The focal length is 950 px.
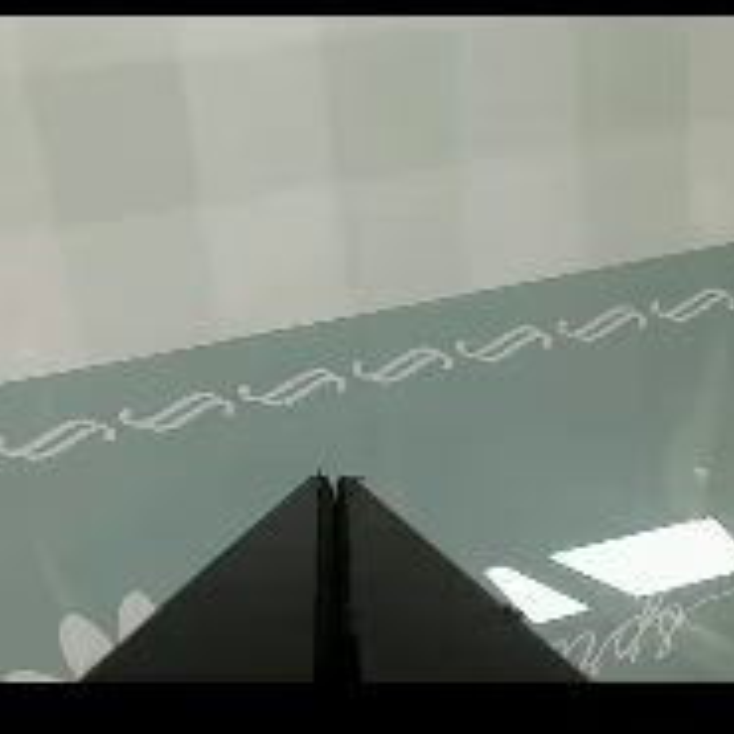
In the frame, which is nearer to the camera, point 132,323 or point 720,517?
point 132,323

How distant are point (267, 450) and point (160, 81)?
11.2 cm

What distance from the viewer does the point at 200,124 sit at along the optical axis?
26.0 centimetres

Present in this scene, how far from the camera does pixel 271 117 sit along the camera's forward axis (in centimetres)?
26.6

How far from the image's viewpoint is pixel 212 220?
0.879ft

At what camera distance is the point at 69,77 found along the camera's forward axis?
0.807ft

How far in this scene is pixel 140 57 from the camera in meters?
0.250

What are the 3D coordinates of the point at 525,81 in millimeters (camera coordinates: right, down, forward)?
(48, -86, 287)

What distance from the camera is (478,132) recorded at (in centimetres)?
28.7

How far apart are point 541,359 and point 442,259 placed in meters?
0.050

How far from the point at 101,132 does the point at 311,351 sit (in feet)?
0.284

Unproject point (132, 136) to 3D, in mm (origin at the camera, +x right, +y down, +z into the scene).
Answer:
(-63, -62, 255)

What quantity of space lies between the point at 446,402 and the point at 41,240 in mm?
133

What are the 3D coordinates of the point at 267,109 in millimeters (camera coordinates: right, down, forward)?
(-28, -72, 265)

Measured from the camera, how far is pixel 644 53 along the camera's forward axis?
29.7 centimetres

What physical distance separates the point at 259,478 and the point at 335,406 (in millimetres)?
32

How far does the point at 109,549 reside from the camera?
0.283m

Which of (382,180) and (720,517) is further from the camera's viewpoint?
(720,517)

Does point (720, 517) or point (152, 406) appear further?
point (720, 517)

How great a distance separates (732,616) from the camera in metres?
0.371

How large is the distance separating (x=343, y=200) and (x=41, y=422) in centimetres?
10.7
